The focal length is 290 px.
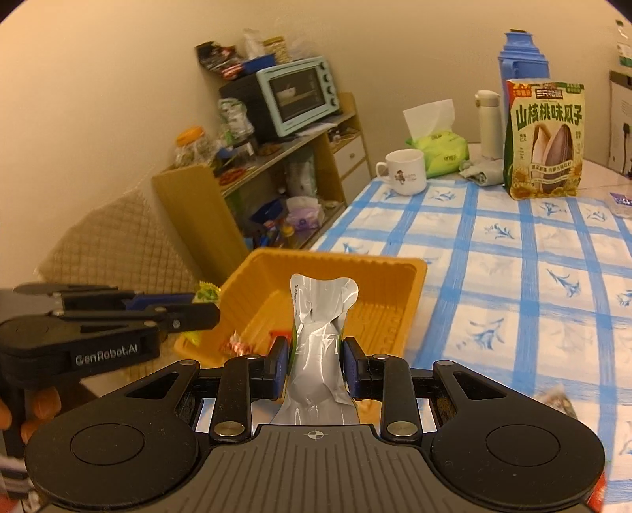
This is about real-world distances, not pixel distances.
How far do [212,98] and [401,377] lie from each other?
1.378m

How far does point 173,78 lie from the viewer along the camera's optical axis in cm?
91.8

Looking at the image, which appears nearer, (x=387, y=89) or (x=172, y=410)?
(x=172, y=410)

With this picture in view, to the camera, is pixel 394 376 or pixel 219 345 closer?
pixel 394 376

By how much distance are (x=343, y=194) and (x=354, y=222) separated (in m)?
0.802

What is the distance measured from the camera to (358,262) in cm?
38.0

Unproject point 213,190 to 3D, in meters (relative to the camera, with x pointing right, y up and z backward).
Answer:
(-0.298, 0.243, -0.804)

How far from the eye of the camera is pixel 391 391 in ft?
0.242

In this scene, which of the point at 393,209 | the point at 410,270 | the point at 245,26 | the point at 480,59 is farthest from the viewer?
the point at 245,26

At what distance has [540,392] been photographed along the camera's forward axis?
0.746 feet

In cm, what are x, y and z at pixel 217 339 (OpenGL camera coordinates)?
(-13.9, -9.4, -39.4)

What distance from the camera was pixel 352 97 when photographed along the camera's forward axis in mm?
1248

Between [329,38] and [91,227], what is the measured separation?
4.163ft

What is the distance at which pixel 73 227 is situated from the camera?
0.638 meters

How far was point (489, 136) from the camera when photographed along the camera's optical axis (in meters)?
0.623

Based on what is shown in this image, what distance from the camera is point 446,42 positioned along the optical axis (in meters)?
0.827

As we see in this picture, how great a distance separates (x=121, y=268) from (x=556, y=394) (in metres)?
1.024

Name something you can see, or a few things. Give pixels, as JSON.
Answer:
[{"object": "red-wrapped sweet", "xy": [279, 334]}]
